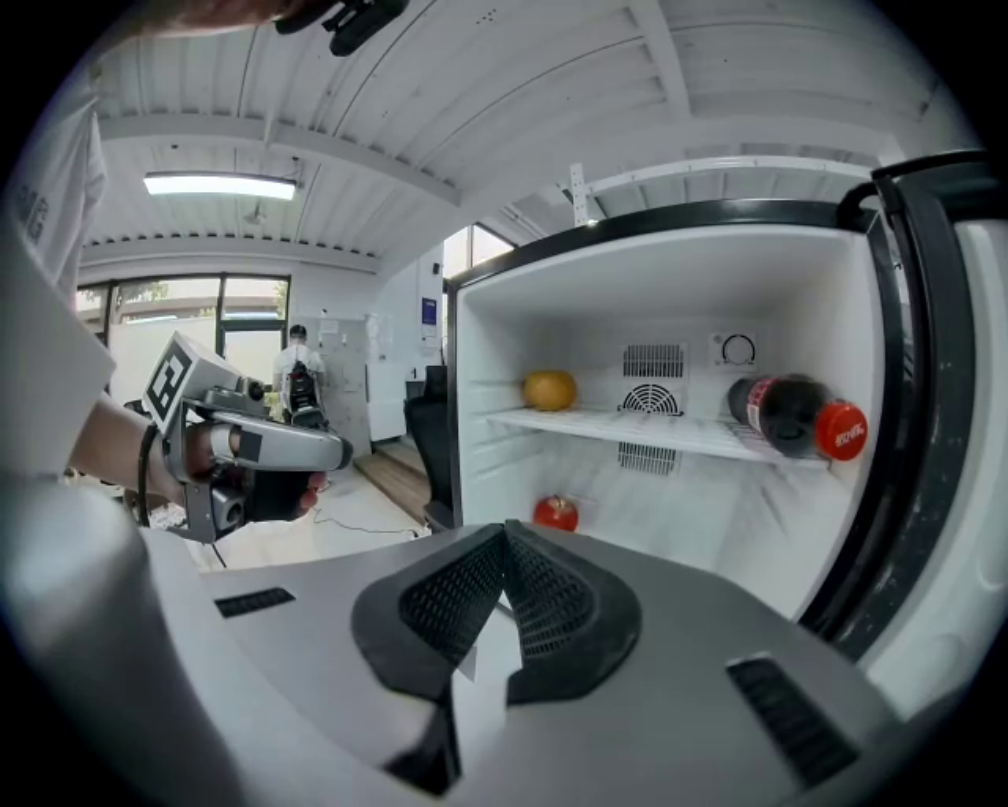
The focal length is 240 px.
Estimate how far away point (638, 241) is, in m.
0.141
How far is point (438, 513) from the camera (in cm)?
78.5
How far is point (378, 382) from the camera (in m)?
2.903
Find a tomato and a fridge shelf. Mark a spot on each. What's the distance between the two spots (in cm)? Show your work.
Tomato: at (553, 511), depth ≈ 39.2 cm
Fridge shelf: at (629, 429), depth ≈ 21.7 cm
Difference in the image plane ≈ 16.8 cm
Depth difference = 39.2 − 21.7 = 17.5 cm
Distance = √(difference in the image plane² + depth difference²) = √(16.8² + 17.5²) = 24.3 cm
